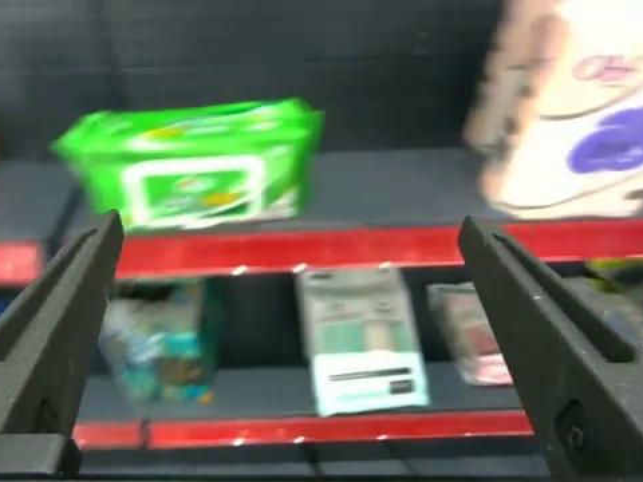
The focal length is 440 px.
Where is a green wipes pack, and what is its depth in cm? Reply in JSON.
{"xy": [189, 159], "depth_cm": 37.2}
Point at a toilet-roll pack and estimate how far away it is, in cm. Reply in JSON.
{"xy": [583, 121], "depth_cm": 36.1}
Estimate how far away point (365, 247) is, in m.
0.44
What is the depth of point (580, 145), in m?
0.38
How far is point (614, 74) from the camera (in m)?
0.33
